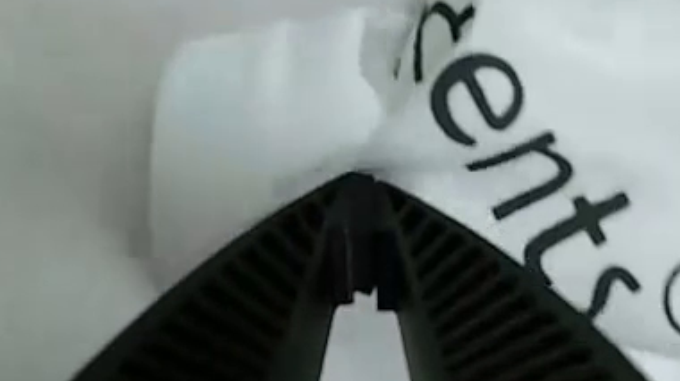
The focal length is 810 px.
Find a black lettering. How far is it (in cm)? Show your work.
Location: (464, 68)
Edge pixels: (456, 59), (492, 127)
Span in the image = √((492 - 456)² + (127 - 59)²) = 77 px
Physical span ≈ 1.3 cm
Distance from the camera = focal length × physical span / span in the image = 810 × 1.3 / 77 = 13.7 cm
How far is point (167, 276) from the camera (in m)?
0.16
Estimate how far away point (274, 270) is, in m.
0.11
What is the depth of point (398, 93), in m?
0.14
